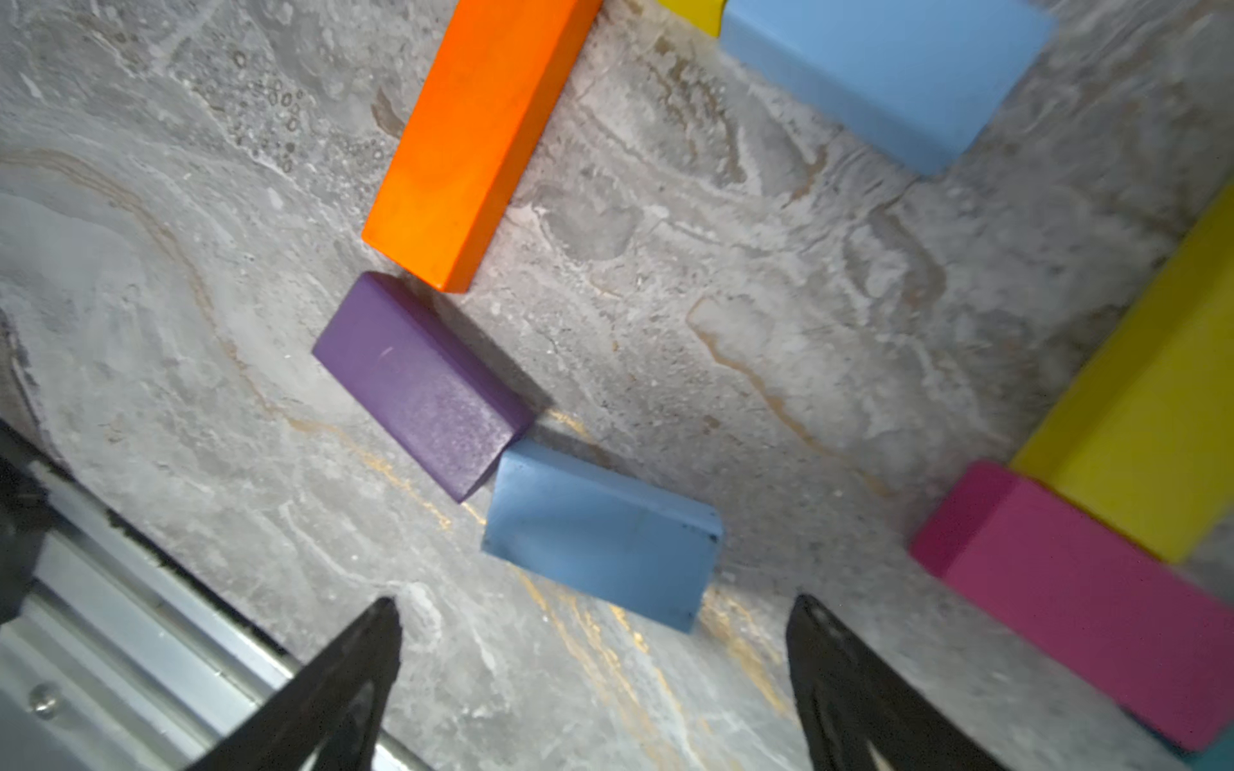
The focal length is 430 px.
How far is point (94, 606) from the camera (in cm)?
16.6
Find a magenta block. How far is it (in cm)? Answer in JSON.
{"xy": [1083, 602], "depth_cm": 9.4}
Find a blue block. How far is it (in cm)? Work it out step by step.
Location: (602, 534)
Edge pixels: (493, 493), (712, 575)
Size in pixels = √((712 − 493)² + (575 − 493)²) = 234 px
Real size ≈ 6.0 cm
Depth = focal length × real size ÷ size in pixels = 430 × 6.0 ÷ 234 = 11.0 cm
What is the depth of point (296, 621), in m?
0.152
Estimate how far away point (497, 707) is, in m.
0.139
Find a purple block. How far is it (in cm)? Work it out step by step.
Location: (420, 384)
Edge pixels: (341, 303), (498, 460)
Size in pixels = √((498 − 341)² + (460 − 303)²) = 222 px
Real size ≈ 6.0 cm
Depth = focal length × real size ÷ size in pixels = 430 × 6.0 ÷ 222 = 11.6 cm
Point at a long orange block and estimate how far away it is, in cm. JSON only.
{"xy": [477, 139], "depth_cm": 11.2}
